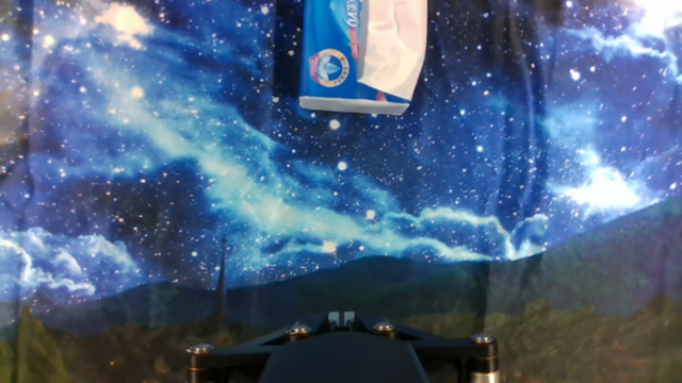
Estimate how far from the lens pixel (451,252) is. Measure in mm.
452 mm
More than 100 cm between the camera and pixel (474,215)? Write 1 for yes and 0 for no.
0
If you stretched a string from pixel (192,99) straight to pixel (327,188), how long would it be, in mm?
144 mm
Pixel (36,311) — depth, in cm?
42.0 cm
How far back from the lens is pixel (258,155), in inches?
17.1 in
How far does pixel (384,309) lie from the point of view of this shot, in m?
0.447 m
